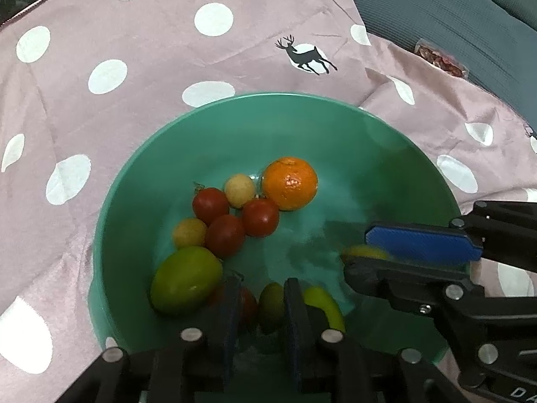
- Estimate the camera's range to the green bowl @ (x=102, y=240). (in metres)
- 0.113 metres
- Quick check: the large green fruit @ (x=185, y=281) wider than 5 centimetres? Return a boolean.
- false
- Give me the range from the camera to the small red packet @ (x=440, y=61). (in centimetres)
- 35.4 centimetres
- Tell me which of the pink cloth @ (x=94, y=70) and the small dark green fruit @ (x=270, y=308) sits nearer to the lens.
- the small dark green fruit
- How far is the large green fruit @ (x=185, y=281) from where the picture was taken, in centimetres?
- 14.5 centimetres
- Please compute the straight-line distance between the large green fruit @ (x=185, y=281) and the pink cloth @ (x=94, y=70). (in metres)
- 0.391 metres
